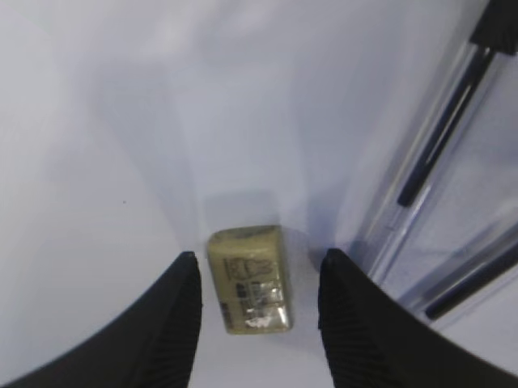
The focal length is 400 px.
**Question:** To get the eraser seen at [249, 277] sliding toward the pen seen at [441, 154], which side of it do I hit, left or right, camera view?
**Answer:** Left

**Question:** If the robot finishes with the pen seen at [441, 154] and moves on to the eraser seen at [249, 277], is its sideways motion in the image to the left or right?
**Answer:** Left

